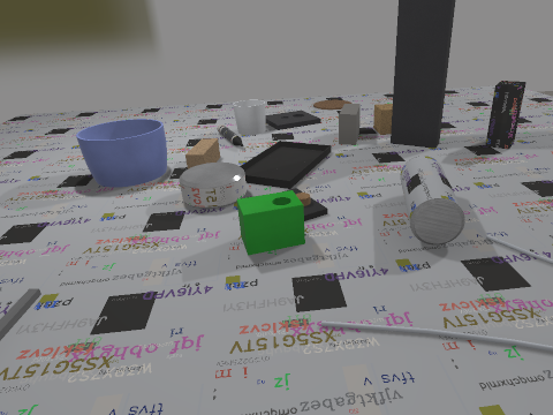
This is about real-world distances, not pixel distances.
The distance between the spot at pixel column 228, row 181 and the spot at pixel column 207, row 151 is 143 millimeters.
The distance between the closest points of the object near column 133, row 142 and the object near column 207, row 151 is 36 millimeters.
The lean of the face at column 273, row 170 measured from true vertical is 90 degrees.
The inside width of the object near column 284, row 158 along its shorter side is 95 millimeters.
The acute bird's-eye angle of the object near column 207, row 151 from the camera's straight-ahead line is 10 degrees.
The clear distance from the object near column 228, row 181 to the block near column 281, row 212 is 81 millimeters.
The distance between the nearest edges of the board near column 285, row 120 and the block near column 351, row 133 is 85 millimeters.
